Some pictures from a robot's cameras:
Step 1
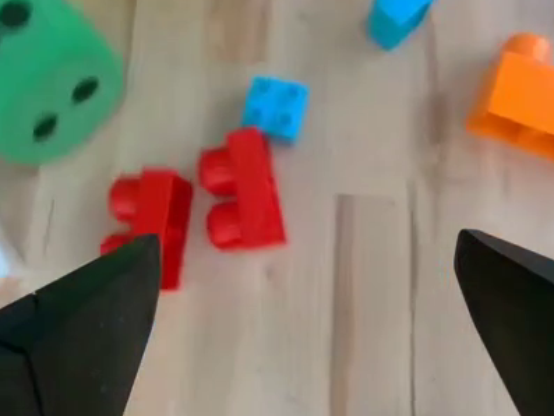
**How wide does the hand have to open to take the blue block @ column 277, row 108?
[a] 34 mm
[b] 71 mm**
a

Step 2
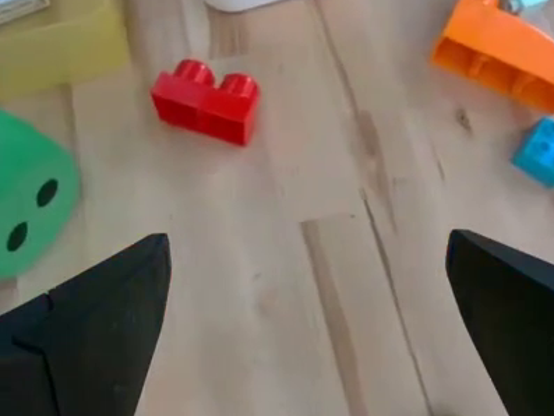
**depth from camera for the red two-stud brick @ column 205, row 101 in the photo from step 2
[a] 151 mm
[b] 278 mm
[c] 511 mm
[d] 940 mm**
b

